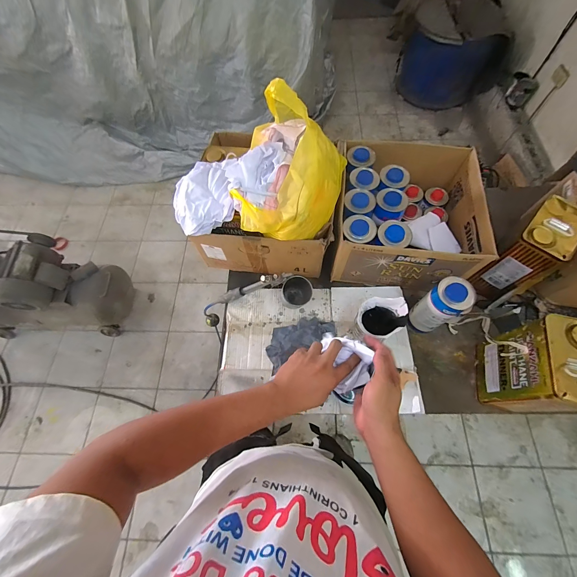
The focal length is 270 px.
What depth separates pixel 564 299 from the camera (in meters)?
0.76

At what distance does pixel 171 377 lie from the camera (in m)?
1.40

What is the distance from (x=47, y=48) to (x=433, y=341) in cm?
238.0

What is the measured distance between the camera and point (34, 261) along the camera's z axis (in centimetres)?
104.1

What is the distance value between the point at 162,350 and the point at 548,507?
1.90 m

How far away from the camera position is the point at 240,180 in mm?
596

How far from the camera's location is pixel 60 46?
1.47m

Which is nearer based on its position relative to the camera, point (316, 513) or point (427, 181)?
point (316, 513)

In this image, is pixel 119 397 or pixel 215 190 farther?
pixel 119 397

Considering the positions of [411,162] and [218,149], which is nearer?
[218,149]

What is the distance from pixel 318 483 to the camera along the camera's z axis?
1.160 feet

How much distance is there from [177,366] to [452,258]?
1316mm

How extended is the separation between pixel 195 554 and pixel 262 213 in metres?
0.52

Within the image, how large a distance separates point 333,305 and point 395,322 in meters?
0.18

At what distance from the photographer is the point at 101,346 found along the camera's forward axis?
4.760 feet

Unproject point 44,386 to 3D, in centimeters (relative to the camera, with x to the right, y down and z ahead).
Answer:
(-118.6, 47.5, 132.8)

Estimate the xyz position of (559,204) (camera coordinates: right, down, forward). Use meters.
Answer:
(0.644, -0.200, 0.651)

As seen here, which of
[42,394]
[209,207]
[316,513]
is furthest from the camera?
[42,394]

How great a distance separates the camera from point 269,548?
247 millimetres

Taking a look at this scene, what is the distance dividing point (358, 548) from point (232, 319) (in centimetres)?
59.1

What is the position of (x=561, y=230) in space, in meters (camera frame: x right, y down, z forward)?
(0.631, -0.134, 0.633)

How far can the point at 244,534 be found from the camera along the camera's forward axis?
10.49 inches

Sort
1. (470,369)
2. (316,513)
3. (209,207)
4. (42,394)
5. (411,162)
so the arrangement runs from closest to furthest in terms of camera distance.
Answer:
(316,513) → (209,207) → (470,369) → (411,162) → (42,394)
